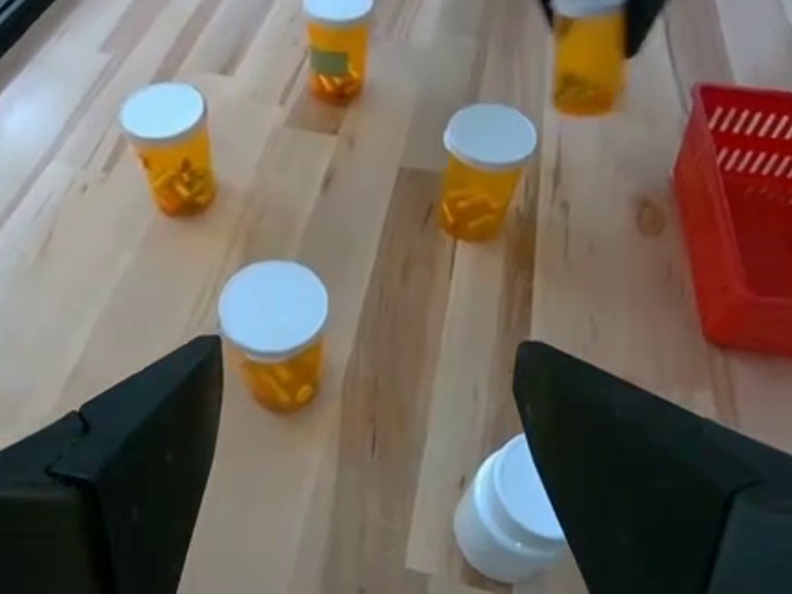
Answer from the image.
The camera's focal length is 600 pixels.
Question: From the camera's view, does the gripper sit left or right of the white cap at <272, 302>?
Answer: right

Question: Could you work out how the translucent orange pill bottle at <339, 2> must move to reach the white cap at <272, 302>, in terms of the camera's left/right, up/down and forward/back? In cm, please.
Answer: 3 centimeters to the left, 18 centimeters down, 13 centimeters back

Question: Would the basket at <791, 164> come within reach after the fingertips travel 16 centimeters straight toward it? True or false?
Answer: false

